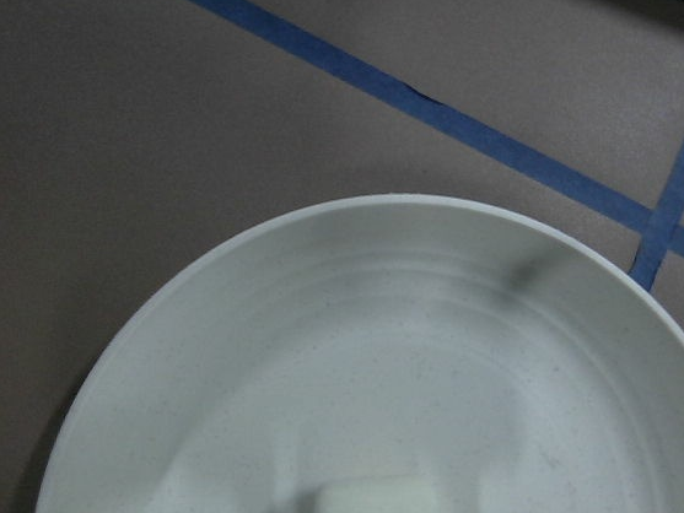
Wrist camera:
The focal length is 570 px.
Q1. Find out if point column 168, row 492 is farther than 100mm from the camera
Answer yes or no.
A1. Yes.

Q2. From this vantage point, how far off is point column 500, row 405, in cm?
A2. 18.3

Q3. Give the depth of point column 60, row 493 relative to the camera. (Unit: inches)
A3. 6.0

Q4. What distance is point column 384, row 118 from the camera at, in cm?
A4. 20.0

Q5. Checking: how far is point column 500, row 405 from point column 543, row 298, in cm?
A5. 3.7

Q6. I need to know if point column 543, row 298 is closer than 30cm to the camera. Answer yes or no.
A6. Yes.

